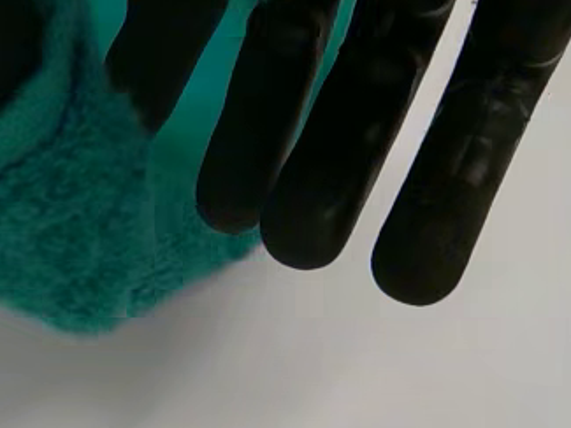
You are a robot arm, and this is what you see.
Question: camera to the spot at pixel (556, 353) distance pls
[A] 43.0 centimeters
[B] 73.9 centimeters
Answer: A

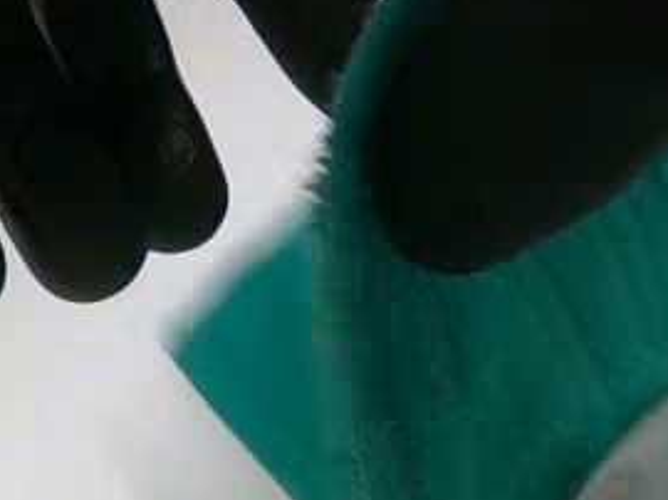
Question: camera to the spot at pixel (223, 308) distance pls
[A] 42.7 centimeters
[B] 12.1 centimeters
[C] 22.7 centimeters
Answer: A

